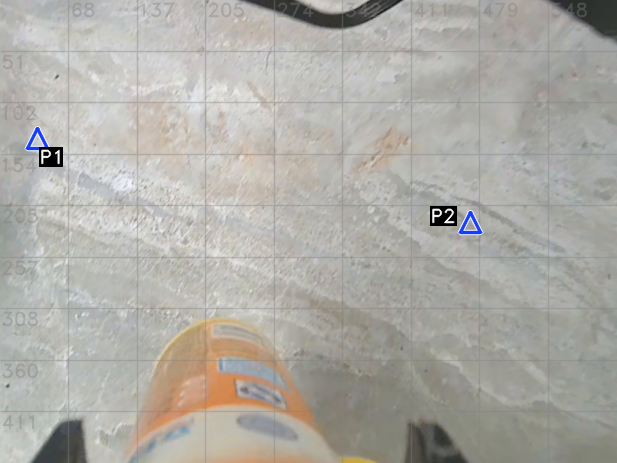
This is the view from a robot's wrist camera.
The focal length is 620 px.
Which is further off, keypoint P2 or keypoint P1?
keypoint P2

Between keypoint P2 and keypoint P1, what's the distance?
0.339 metres

